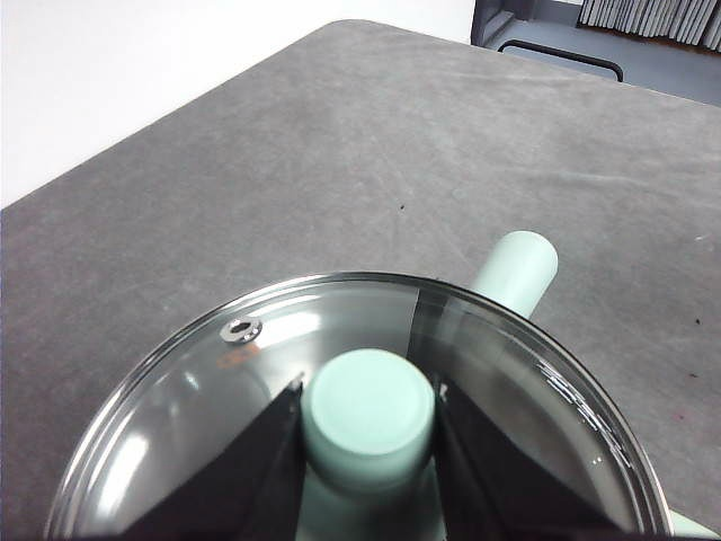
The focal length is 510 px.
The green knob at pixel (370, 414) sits 107 millimeters from the camera.
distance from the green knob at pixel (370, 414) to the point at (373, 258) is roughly 303 millimeters
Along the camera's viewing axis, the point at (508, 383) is 178 millimeters out.
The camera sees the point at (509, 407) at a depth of 176 millimeters.
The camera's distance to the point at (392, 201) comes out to 460 millimeters.
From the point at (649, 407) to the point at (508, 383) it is 198 millimeters.
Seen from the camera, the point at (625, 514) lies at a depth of 144 millimeters.
